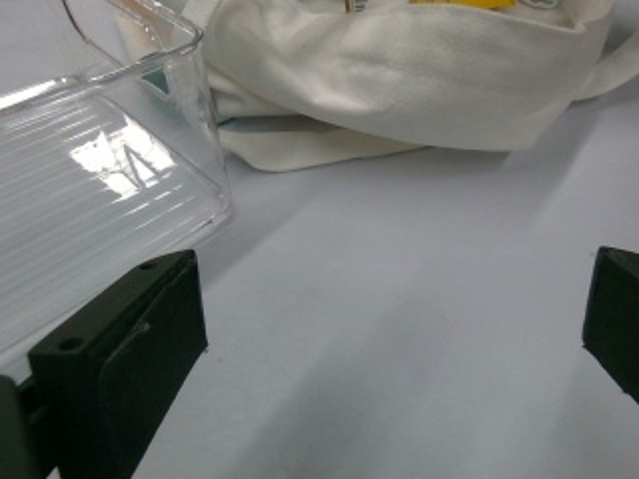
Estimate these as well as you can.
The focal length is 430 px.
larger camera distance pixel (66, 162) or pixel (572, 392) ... Pixel (66, 162).
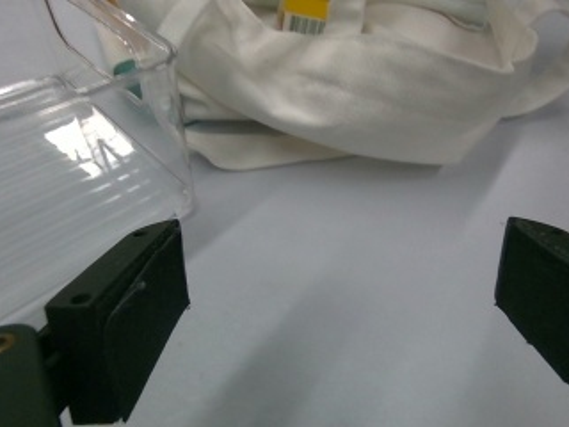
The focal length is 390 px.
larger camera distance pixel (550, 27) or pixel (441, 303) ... Pixel (550, 27).
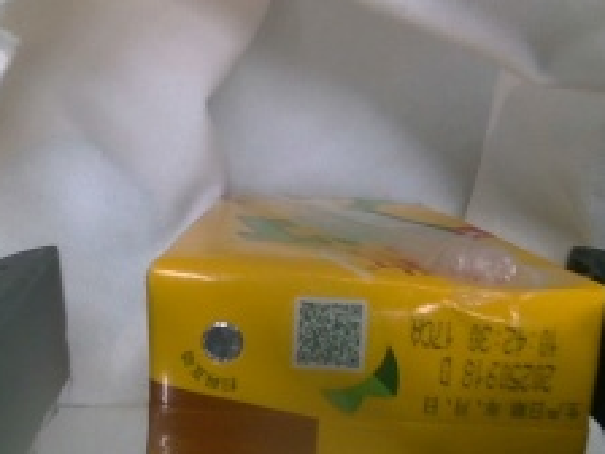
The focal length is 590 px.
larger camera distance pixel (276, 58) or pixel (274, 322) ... Pixel (276, 58).
